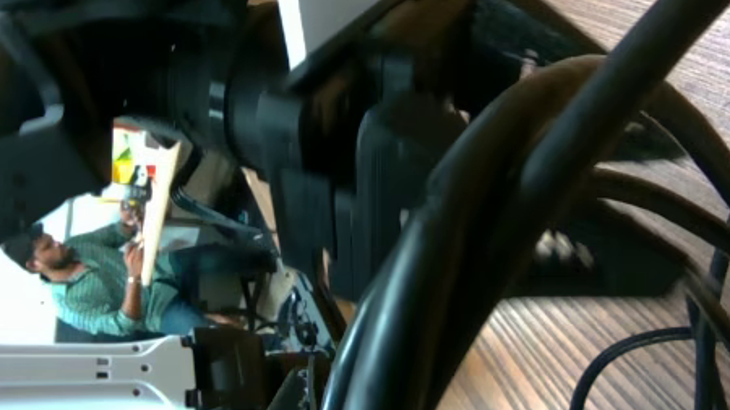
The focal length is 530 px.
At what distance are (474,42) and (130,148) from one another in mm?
2405

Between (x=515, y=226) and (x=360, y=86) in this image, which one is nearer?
(x=515, y=226)

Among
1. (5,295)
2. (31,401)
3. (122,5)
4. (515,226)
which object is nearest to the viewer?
(515,226)

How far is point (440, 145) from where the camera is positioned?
0.114 metres

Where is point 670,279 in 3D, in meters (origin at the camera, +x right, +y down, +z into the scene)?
(0.066, 0.016, 0.117)

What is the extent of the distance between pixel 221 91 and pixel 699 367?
228mm

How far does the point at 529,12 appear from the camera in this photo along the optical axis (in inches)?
6.30

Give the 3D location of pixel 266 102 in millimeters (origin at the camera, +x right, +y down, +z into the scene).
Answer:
(-24, -25, 126)

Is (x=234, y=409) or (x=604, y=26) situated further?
(x=234, y=409)

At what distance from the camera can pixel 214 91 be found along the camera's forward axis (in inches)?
6.17

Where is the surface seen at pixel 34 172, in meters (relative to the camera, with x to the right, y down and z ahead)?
(-0.113, -0.011, 0.172)

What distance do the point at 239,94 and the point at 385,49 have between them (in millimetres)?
47

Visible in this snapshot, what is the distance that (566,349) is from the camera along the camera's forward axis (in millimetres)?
311

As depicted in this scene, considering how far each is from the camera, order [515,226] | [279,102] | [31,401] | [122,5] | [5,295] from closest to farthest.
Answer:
[515,226]
[279,102]
[122,5]
[31,401]
[5,295]

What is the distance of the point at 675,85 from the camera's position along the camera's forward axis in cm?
27.1

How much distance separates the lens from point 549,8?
16.5 centimetres

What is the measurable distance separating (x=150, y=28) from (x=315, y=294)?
0.405m

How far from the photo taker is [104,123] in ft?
0.609

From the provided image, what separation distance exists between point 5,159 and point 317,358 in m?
0.368

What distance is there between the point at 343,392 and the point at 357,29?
0.104m

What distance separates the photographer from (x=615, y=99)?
0.234 ft

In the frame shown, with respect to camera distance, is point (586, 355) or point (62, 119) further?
point (586, 355)

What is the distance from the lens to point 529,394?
0.330 meters
